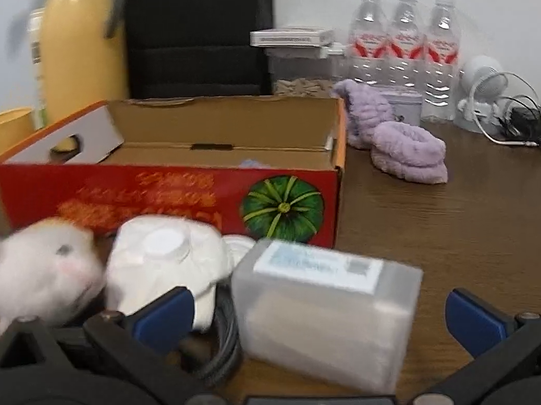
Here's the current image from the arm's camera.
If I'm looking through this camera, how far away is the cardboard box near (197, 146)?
Depth: 494 mm.
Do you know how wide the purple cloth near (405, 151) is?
I'd estimate 81 mm.
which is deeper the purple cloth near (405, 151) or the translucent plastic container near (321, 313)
The purple cloth is farther.
